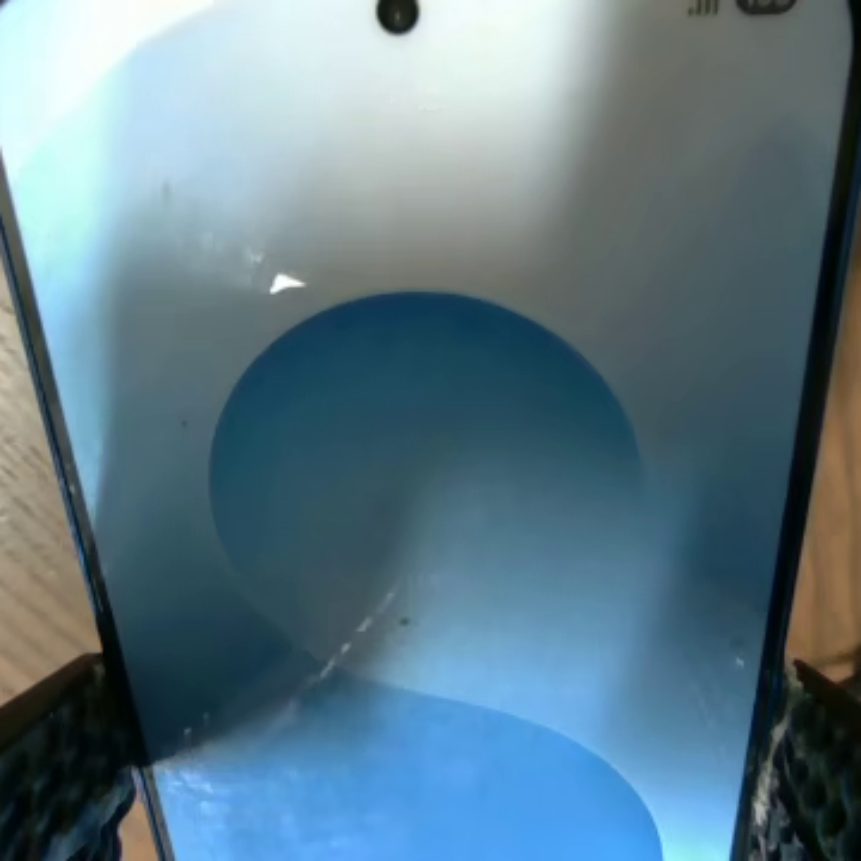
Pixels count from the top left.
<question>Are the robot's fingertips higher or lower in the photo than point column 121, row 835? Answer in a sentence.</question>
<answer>In the photo, the robot's fingertips appear higher than point column 121, row 835.</answer>
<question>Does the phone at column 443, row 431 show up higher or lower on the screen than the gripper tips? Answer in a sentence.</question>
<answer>In the image, the phone at column 443, row 431 appears higher than the gripper tips.</answer>
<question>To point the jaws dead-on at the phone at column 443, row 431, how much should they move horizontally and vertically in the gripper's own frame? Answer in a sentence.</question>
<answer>The in-plane displacement between the gripper axis and the phone at column 443, row 431 amounts to 0.000 m right and 0.040 m up.</answer>
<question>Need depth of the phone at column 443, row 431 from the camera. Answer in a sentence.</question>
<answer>The distance between the lens and the phone at column 443, row 431 is 0.072 m.</answer>
